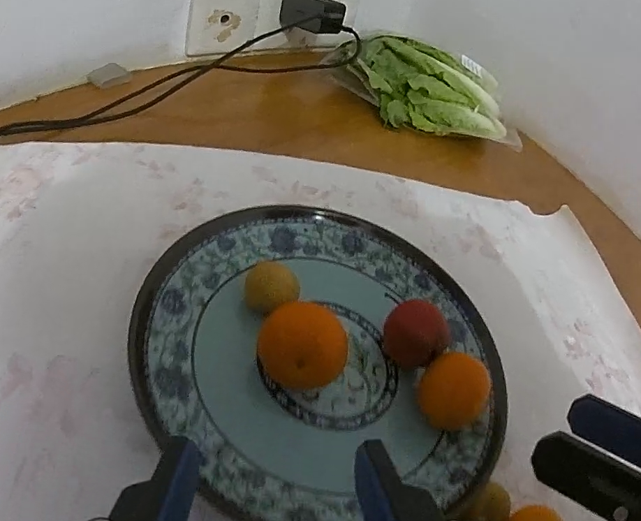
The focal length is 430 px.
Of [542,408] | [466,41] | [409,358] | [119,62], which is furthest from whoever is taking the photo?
[466,41]

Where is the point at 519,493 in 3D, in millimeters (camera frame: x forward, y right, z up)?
(176, 104, -109)

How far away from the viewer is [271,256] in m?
0.224

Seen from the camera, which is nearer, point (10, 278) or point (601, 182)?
point (10, 278)

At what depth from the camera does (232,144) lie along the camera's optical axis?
31.9cm

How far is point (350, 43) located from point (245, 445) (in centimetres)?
42.3

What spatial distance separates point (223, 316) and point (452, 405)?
108mm

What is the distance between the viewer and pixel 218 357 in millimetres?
175

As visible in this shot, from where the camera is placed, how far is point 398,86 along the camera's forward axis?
0.438m

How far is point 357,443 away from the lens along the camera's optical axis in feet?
0.545

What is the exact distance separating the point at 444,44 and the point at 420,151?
1.212ft

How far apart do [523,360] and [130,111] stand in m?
0.341

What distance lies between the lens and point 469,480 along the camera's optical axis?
156 mm

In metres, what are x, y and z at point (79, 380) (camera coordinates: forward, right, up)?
(0.151, -0.098, -0.046)

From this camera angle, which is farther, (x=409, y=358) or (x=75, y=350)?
(x=409, y=358)

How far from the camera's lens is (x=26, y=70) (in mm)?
291

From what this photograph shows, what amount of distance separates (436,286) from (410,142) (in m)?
0.225

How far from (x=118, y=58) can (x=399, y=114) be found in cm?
28.6

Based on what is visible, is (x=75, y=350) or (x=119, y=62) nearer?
(x=75, y=350)

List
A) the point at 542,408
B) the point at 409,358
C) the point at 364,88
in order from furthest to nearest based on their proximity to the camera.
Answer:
the point at 364,88 > the point at 542,408 > the point at 409,358

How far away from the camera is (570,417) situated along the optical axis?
155 millimetres

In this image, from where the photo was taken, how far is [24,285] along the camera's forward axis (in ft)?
0.570

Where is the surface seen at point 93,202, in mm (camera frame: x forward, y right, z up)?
(230, -132, 39)
